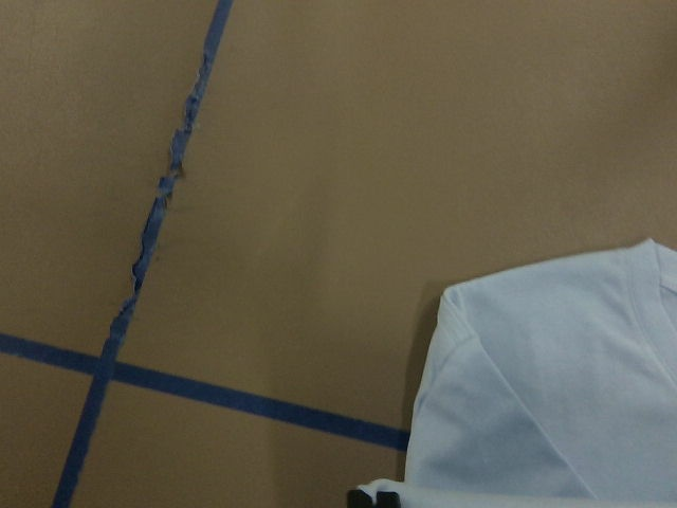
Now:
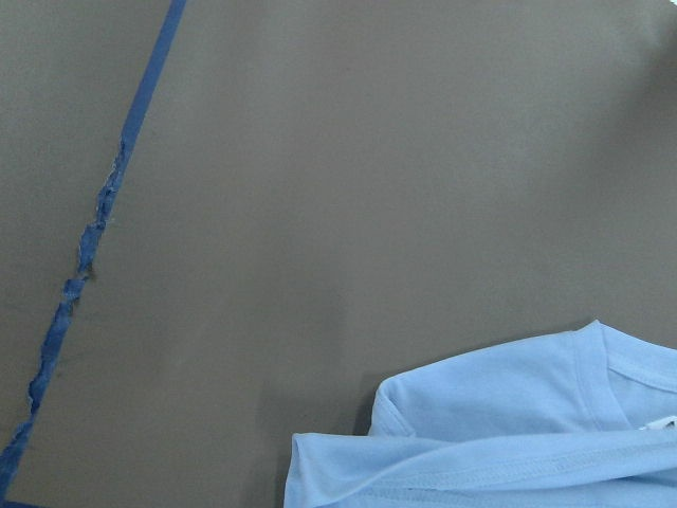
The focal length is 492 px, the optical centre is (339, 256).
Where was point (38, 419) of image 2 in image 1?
[141, 295]
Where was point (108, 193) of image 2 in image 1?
[193, 101]
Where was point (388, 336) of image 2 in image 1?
[449, 244]
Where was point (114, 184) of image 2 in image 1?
[199, 93]
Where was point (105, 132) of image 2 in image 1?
[192, 45]
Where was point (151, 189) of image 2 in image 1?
[234, 100]
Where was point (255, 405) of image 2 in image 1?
[324, 297]
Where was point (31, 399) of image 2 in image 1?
[135, 278]
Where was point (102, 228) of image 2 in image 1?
[189, 132]
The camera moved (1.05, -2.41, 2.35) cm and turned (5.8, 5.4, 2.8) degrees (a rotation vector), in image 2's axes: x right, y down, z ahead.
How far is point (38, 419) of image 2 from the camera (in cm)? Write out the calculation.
In image 1: (141, 295)
Lens distortion: small
Corrected for the turn = (141, 295) rotated by (-5.8, -5.4, -2.8) degrees = (85, 360)
Parallax in y = 360 − 419 = -59 px
Pixels from centre = 360 − 256 = 104 px
Depth = (focal length × move down − pixels from centre × move ahead) / parallax = (492 × (-2.41) − 104 × 2.35) / (-59) = (-1185.72 − 244.4) / (-59) = -1430.12 / (-59) = 24.2 cm
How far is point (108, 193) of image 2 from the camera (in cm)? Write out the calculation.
In image 1: (193, 101)
Lens distortion: small
Corrected for the turn = (193, 101) rotated by (-5.8, -5.4, -2.8) degrees = (139, 158)
Parallax in y = 158 − 193 = -35 px
Pixels from centre = 158 − 256 = -98 px
Depth = (focal length × move down − pixels from centre × move ahead) / parallax = (492 × (-2.41) − (-98) × 2.35) / (-35) = (-1185.72 − (-230.3)) / (-35) = -955.42 / (-35) = 27.3 cm
